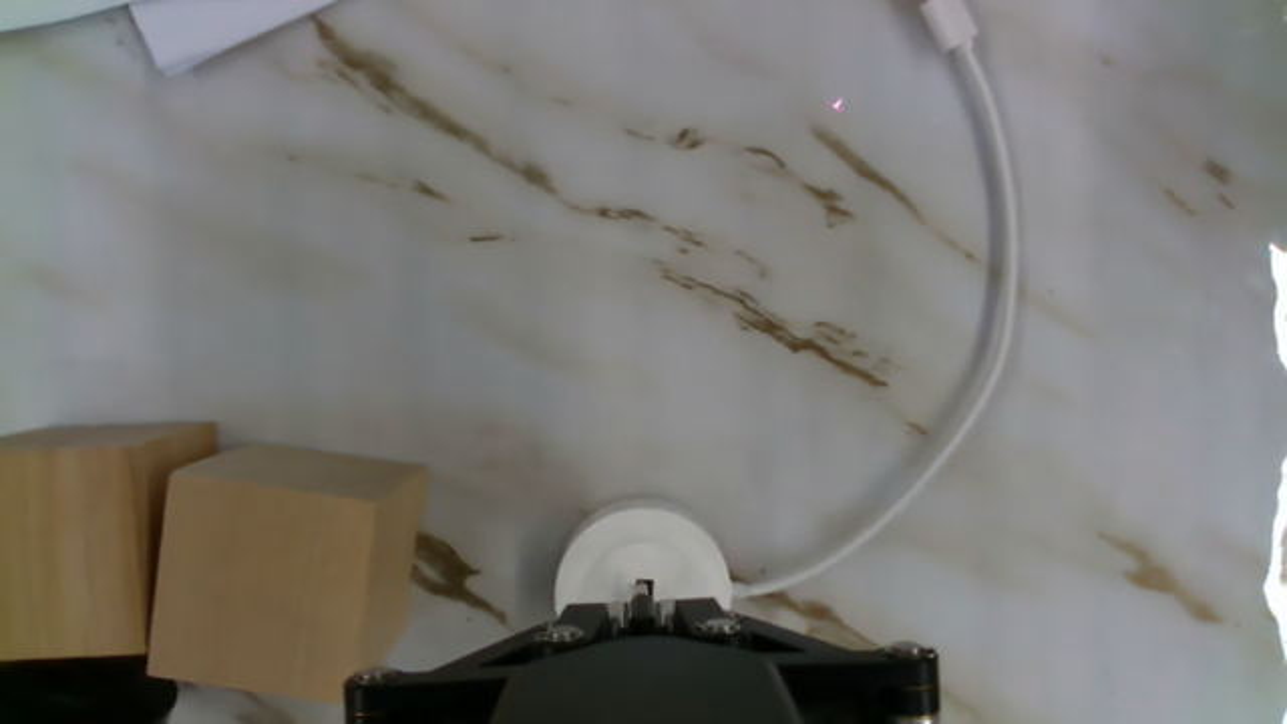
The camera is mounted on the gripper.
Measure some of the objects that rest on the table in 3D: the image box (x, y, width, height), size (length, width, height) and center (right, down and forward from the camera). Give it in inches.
1. light wooden block: [149, 444, 277, 258]; [2.4, 2.3, 2.3]; [-4.0, 2.3, 10.8] in

